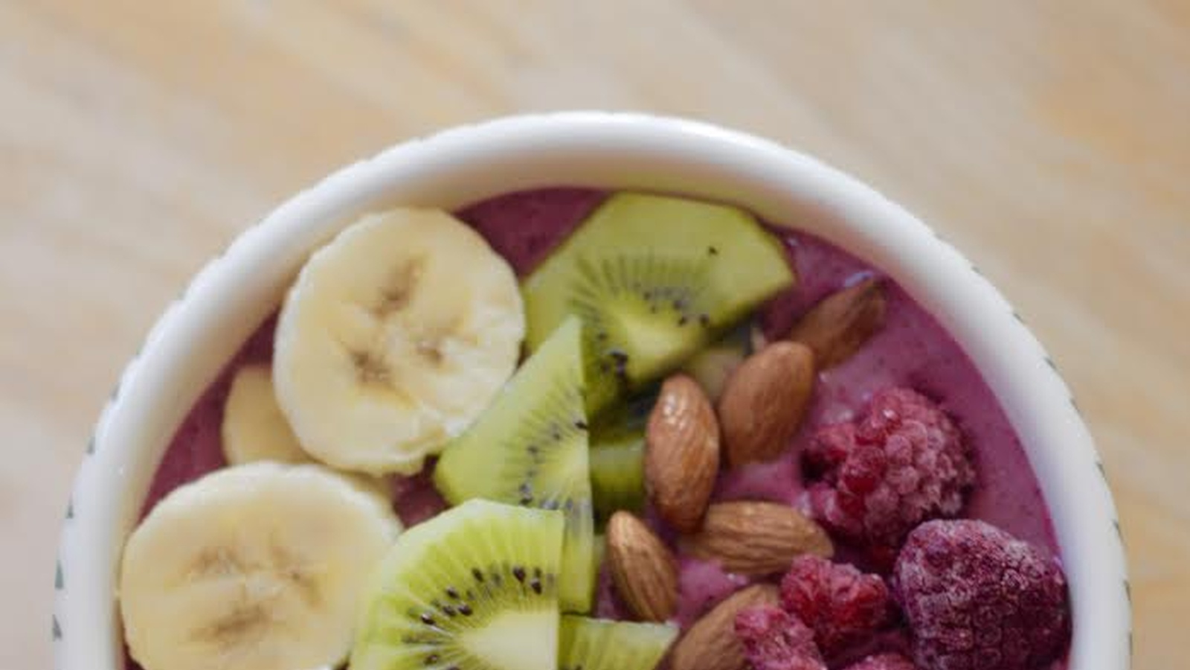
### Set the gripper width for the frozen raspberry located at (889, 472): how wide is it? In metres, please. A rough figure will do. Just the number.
0.02

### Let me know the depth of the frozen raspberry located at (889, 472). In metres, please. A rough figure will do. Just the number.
0.33

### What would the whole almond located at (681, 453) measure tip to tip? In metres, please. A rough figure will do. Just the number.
0.02

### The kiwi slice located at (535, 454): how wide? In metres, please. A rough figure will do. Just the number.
0.02

